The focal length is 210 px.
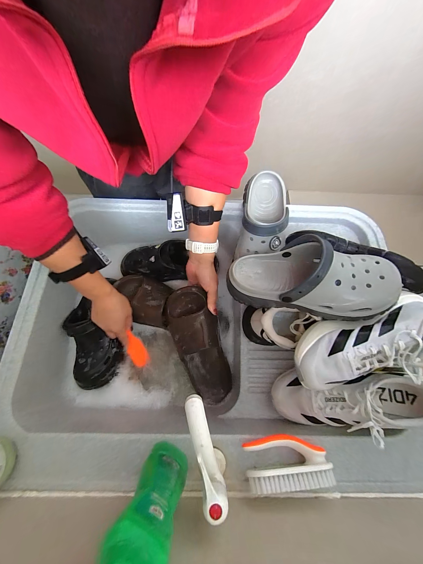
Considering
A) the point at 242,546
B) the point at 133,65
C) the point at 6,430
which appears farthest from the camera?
the point at 6,430

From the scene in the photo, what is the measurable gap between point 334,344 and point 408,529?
0.289 metres

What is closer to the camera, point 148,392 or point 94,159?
point 94,159

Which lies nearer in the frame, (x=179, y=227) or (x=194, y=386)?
(x=179, y=227)

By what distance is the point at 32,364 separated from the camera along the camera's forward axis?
0.414 metres

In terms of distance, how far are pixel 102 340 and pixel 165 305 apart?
0.169 m

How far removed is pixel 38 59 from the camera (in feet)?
0.460

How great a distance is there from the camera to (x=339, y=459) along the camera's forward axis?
34.2cm

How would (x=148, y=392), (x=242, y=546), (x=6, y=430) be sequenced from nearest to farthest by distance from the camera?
(x=242, y=546)
(x=6, y=430)
(x=148, y=392)

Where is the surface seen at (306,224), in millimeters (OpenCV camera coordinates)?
(236, -143, 522)

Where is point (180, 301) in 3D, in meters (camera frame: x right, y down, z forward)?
(-0.073, 0.045, 0.490)

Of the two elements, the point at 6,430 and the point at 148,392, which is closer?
the point at 6,430

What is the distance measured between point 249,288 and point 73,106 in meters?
0.316

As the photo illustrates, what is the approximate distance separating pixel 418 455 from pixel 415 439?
0.022 m

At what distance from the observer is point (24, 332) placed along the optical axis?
15.85 inches

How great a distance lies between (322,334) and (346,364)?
54 millimetres

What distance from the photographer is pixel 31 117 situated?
197 mm

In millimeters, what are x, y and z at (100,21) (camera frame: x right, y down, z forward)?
(-76, -178, 143)

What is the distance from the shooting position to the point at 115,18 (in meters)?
0.144

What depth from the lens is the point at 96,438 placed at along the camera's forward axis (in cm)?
35.5

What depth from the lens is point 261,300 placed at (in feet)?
1.200

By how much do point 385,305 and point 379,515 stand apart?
0.320 meters

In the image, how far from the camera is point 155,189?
0.598 m
